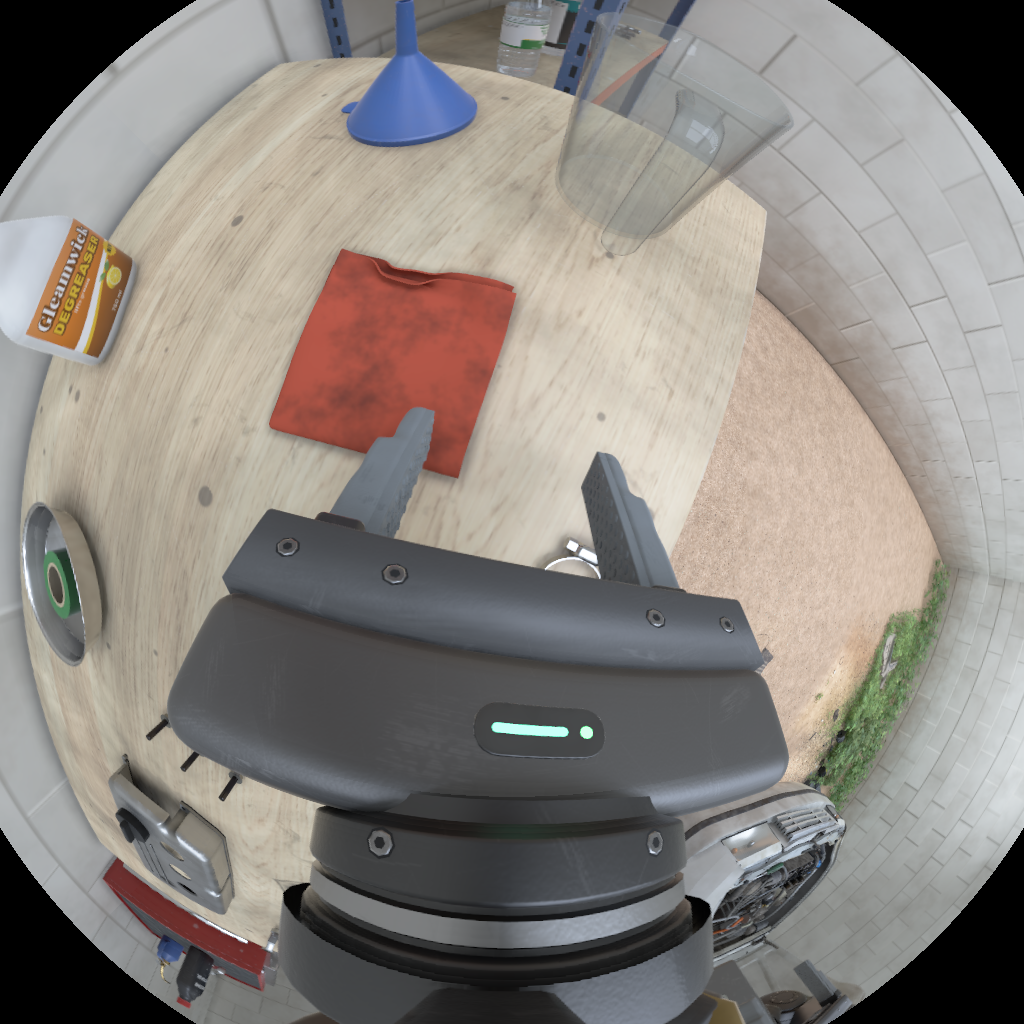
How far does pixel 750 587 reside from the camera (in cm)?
128.0

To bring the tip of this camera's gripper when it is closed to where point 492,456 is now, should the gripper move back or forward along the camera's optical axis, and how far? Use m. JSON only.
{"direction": "forward", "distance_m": 0.054}

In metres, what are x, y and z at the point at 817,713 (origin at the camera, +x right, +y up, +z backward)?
(1.973, -1.301, -1.487)

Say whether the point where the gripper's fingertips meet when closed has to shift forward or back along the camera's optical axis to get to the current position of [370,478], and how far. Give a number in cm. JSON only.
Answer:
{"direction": "back", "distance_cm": 5.5}

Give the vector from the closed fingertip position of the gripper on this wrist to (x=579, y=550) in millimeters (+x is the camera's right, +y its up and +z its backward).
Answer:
(38, -48, -53)

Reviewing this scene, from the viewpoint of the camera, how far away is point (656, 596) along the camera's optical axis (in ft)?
0.235

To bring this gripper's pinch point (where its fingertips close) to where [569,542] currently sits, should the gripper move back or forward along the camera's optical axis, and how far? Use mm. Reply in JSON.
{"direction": "forward", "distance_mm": 54}

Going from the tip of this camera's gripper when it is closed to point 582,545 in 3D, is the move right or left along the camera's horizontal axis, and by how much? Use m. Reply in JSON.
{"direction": "right", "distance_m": 0.040}

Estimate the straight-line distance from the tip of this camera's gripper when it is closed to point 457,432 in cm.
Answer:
5.4

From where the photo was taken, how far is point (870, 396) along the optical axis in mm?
1222

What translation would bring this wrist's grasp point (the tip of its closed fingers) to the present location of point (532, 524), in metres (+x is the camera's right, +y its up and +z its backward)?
(0.012, -0.033, -0.060)

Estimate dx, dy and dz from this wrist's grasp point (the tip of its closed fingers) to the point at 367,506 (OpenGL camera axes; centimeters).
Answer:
(-3.7, -2.5, 6.4)

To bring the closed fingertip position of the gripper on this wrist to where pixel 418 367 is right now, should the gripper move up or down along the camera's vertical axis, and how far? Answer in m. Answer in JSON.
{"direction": "up", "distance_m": 0.056}

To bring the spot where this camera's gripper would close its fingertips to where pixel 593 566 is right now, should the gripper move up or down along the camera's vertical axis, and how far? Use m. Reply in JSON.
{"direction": "down", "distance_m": 0.058}

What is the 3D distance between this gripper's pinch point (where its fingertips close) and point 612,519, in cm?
5.4

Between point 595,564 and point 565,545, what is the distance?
21mm

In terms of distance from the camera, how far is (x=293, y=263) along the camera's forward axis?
0.175 metres

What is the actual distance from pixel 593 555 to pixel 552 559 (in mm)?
24

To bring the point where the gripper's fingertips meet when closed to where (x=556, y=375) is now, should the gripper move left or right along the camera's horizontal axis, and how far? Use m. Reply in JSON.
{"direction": "right", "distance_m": 0.027}
